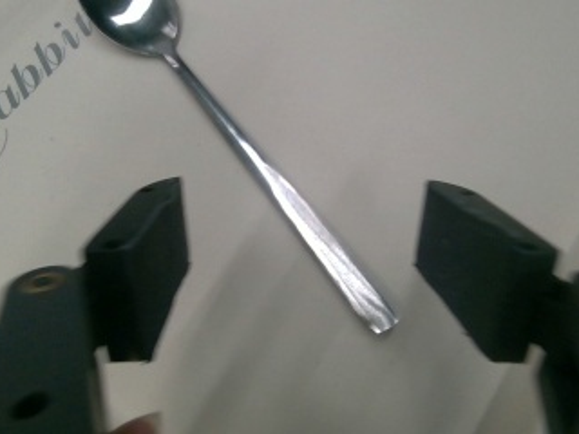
what is distance of the spoon seen at 256,170 to the camera
Give it in millimeters. A rough figure will do. Return JSON. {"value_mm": 144}
What is the distance between the camera and the surface at 194,216? Give it in millimeters. A rough figure will do. Return JSON. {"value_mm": 140}
Taking depth into account, what's the distance between the surface at 274,145 and the surface at 245,304? Give it in millimeters. A rough figure will do. Return JSON. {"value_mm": 59}
